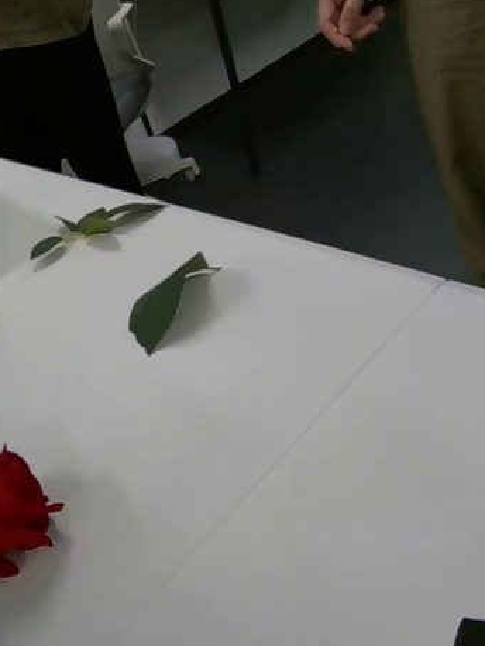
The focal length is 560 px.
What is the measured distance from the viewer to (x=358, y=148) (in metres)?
2.23

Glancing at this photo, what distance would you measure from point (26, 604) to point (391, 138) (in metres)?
2.21

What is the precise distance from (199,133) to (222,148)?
0.855 ft

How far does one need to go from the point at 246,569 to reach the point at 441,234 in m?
1.58

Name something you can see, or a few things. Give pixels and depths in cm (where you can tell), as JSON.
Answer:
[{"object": "loose dark green leaf", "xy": [160, 303], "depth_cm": 46.8}, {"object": "person", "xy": [461, 82]}]

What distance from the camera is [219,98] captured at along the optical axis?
2922mm

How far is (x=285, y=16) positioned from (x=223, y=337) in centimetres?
303.8

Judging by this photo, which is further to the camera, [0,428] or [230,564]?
[0,428]

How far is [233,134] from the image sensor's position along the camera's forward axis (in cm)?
261.7

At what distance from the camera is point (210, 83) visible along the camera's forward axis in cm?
287.0

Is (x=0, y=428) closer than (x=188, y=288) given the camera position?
Yes

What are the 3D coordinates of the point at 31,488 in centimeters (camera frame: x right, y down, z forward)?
(-13.2, 10.4, 33.1)

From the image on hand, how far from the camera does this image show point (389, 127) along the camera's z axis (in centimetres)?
228.8

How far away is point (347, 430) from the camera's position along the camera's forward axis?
349 millimetres

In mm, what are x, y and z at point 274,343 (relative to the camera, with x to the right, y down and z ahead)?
(23, 16, 425)

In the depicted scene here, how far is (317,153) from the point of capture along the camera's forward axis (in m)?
2.28

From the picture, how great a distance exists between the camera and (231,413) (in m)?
0.38

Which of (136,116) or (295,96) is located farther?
(295,96)
